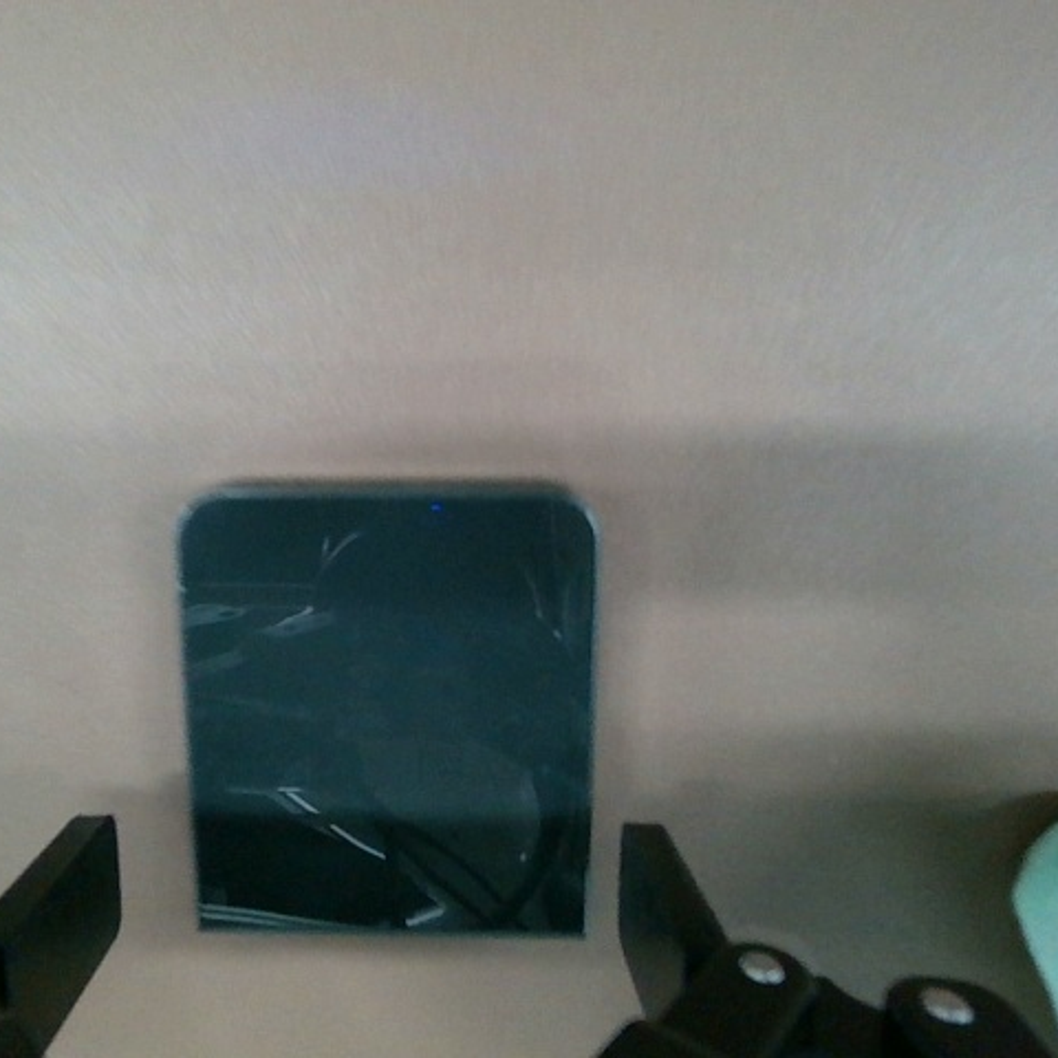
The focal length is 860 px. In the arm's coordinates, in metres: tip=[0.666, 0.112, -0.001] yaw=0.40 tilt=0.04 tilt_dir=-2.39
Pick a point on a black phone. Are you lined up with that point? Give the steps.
Black phone: pixel (386, 706)
Spot straight below the gripper: (377, 842)
Offset right in the image ~ 0.003 m
Offset up in the image ~ 0.028 m
Image right, in the arm's axes = (cos(yaw), sin(yaw)) = (cos(0.40), sin(0.40)) = (0.921, 0.389)
Image up, in the arm's axes = (-sin(yaw), cos(yaw)) = (-0.389, 0.921)
Move = offset right * image right + offset up * image up = 0.003 * (0.921, 0.389) + 0.028 * (-0.389, 0.921) = (-0.008, 0.027) m
New position = tip + move = (0.666, 0.112) + (-0.008, 0.027) = (0.658, 0.139) m
Distance to move = sqrt((-0.008)**2 + 0.027**2) = 0.028 m
Lined up (within 0.02 m)? 0.028 >= 0.02, so no
